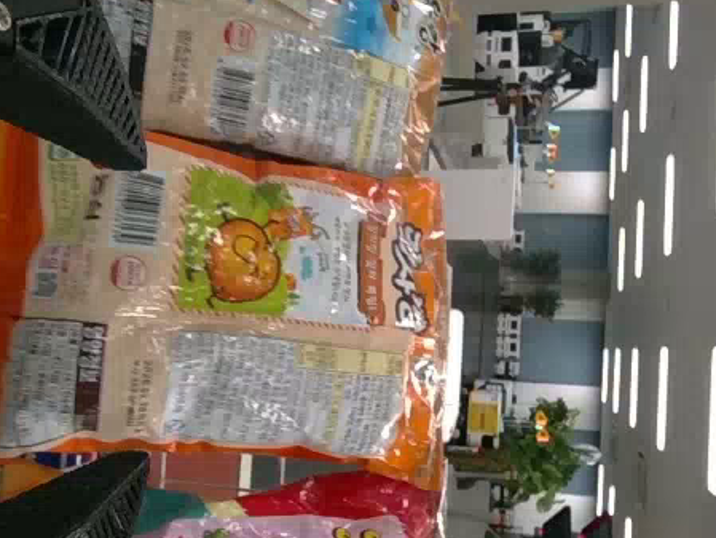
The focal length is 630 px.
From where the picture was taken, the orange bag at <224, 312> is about 11.4 in away.
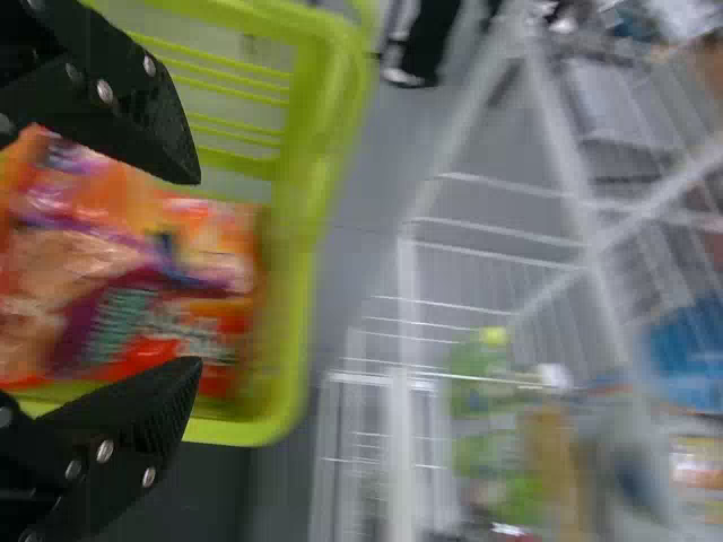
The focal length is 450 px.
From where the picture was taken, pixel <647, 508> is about 12.0 in away.
